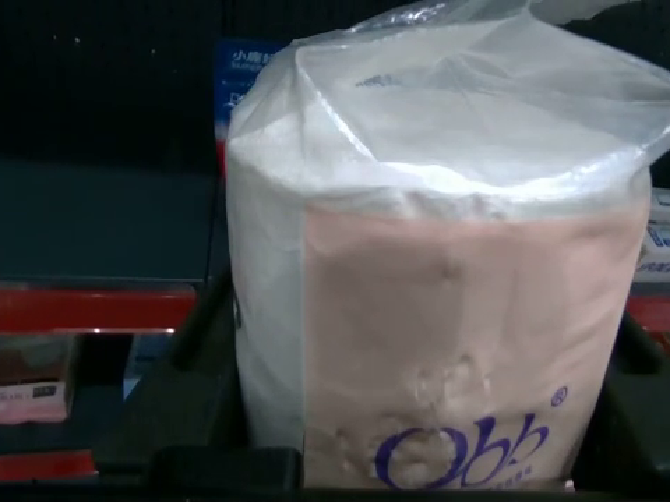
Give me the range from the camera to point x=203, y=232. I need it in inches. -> 17.2 inches
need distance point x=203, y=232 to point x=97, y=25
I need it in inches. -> 10.6 inches
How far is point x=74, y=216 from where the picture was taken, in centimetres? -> 42.7 centimetres
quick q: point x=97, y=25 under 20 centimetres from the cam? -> no
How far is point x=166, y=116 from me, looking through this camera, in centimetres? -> 53.6 centimetres
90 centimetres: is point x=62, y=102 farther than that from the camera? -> no
